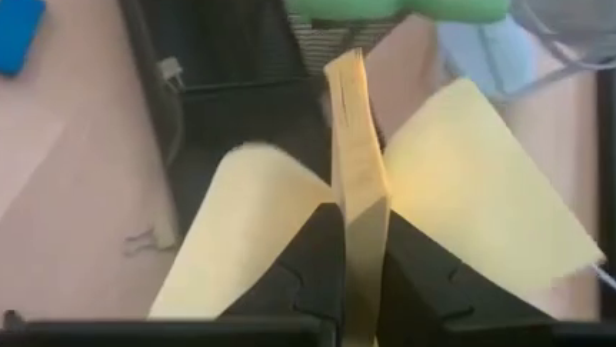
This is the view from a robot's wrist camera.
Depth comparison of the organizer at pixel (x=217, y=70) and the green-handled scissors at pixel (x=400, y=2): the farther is the organizer.
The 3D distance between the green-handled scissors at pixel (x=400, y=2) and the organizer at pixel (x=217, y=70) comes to 0.148 m.
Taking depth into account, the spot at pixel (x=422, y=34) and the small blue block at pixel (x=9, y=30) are 0.284 m apart.
